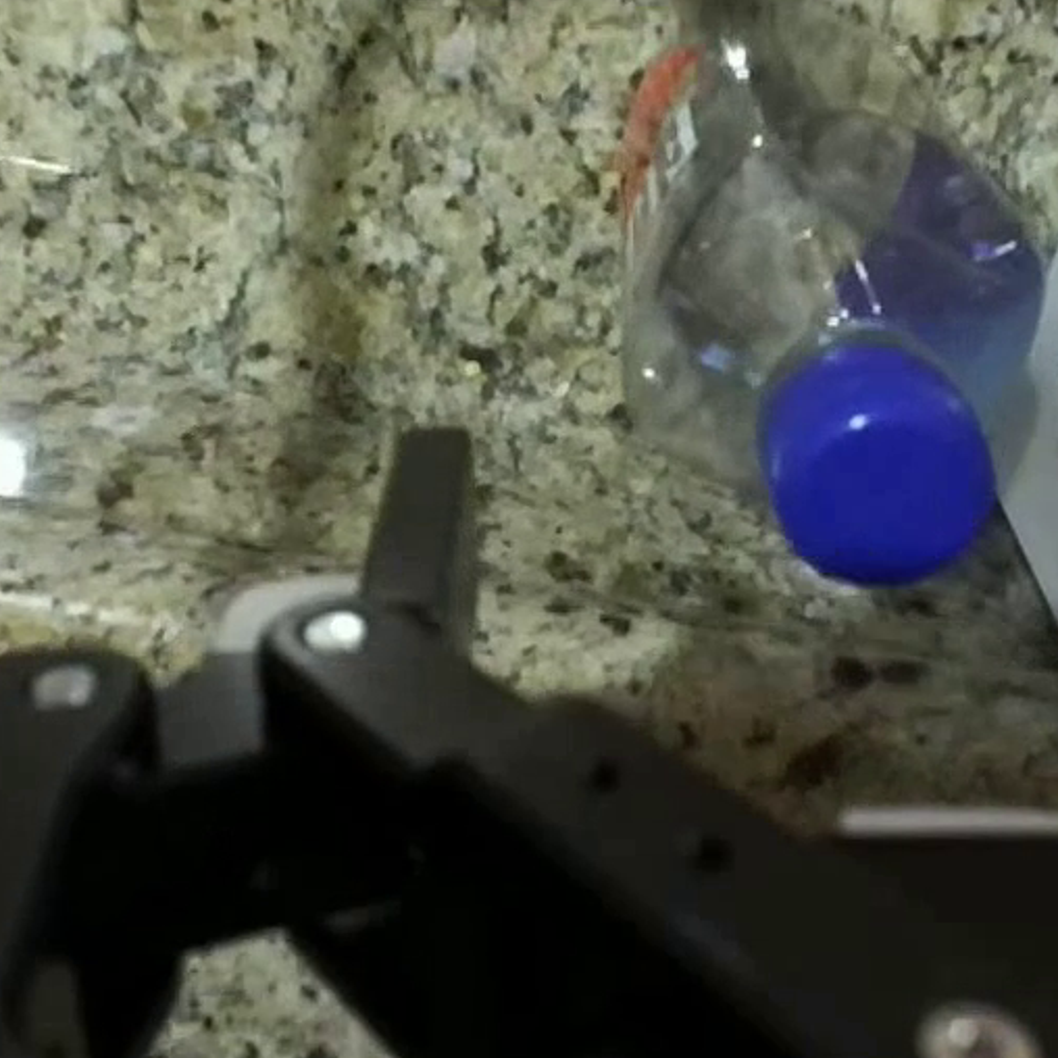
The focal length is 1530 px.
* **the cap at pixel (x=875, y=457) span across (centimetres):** 3
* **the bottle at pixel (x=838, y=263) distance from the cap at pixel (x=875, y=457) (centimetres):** 4
